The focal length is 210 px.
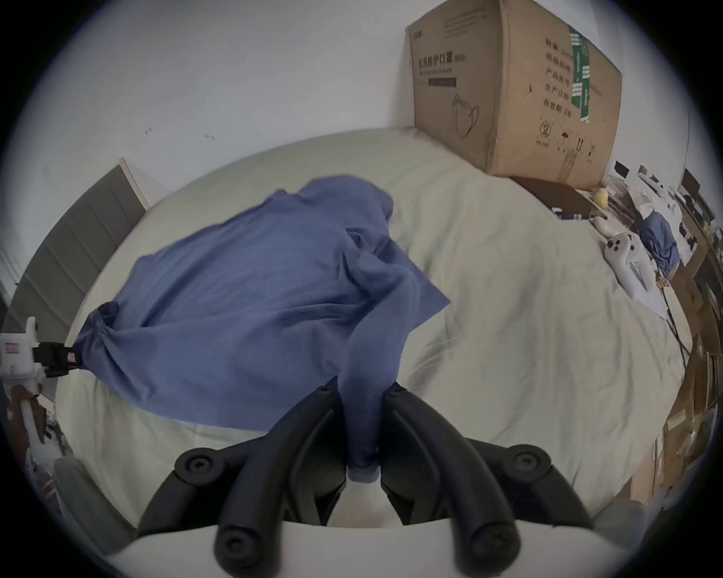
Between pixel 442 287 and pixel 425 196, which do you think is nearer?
pixel 442 287

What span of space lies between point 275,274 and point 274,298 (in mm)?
35

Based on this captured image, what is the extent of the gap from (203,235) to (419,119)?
2.894ft

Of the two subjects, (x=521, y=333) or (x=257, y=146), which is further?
(x=257, y=146)

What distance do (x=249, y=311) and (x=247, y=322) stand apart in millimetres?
15

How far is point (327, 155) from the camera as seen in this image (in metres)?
0.522

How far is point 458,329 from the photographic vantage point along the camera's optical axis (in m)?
0.180

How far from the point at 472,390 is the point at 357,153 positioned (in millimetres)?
587

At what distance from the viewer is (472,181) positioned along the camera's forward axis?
14.00 inches

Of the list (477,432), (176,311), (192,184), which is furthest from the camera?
(192,184)

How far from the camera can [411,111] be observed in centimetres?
71.2

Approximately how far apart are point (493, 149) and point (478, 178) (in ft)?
0.289

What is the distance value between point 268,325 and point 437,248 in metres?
0.205

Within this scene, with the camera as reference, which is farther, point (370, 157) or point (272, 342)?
point (370, 157)

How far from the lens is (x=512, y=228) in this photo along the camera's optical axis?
0.845 feet

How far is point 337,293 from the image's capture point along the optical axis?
20.5cm

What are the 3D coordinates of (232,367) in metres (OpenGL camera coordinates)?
(-0.122, -0.074, -0.171)

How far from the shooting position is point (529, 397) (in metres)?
0.131

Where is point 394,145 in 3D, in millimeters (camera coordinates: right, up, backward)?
(98, 422, -534)

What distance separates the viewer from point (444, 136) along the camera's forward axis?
1.762 feet

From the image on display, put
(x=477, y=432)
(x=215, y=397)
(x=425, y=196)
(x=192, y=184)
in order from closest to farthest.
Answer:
(x=477, y=432)
(x=215, y=397)
(x=425, y=196)
(x=192, y=184)

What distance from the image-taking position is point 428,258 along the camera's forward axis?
0.235 m

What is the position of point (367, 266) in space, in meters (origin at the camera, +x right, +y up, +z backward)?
(0.006, 0.021, -0.198)
